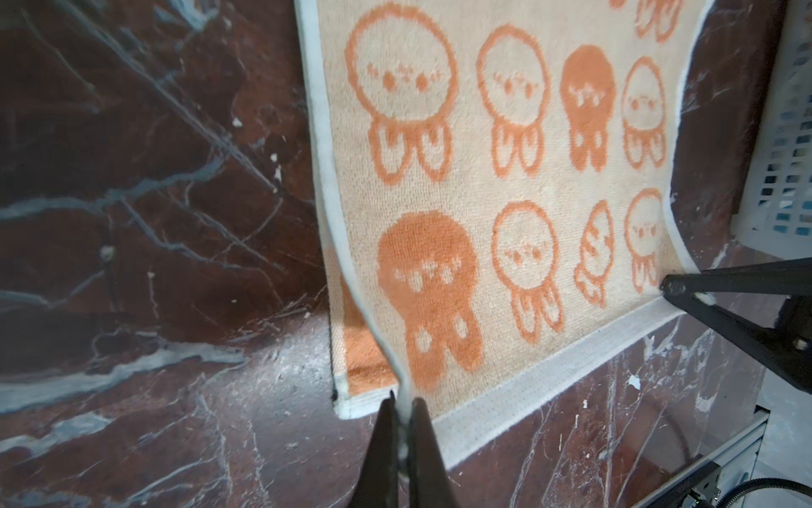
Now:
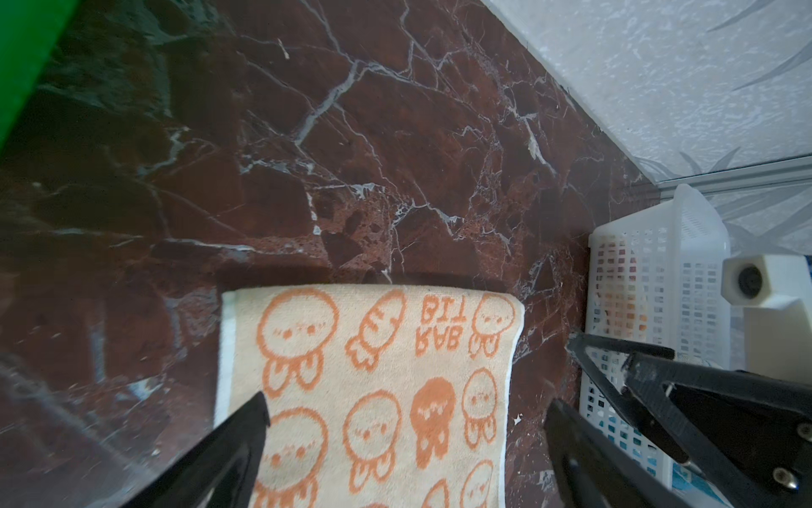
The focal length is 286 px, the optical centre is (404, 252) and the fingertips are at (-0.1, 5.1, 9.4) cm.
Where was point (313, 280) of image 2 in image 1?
out of view
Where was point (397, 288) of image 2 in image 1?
out of view
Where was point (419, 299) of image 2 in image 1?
out of view
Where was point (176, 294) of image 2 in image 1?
out of view
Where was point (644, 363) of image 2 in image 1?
out of view
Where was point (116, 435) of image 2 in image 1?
[176, 80]
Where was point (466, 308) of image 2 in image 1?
out of view
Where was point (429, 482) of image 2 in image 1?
[589, 195]
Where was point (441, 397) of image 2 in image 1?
[597, 80]
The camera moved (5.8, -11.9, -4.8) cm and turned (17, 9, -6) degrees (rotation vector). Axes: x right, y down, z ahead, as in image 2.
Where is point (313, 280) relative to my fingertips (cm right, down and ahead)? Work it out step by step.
In image 1: out of view, so can't triangulate
Depth by eye ≈ 19.9 cm
Right of the camera ≈ -6.4 cm
Down from the camera ≈ 1.8 cm
From the fingertips = (right, down, depth) - fingertips = (-6.4, 1.8, 19.9) - (-0.1, 5.1, 9.4) = (-6.3, -3.3, 10.5) cm
Between the fingers? no
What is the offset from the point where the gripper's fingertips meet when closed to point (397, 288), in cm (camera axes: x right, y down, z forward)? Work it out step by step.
In image 1: out of view, so can't triangulate
Depth by eye ≈ 22.1 cm
Right of the camera ≈ -0.6 cm
Down from the camera ≈ 2.6 cm
From the fingertips = (right, down, depth) - fingertips = (-0.6, 2.6, 22.1) - (-0.1, 5.1, 9.4) = (-0.5, -2.5, 12.7) cm
Between the fingers? no
